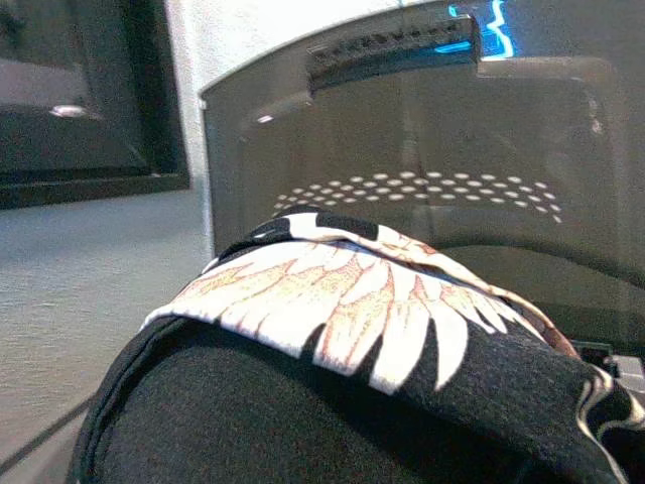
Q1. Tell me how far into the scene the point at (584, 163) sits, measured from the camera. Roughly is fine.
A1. Approx. 30 centimeters.

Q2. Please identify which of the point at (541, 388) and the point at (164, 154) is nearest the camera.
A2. The point at (541, 388).

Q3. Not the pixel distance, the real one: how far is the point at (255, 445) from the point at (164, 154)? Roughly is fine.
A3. Approx. 58 centimeters.

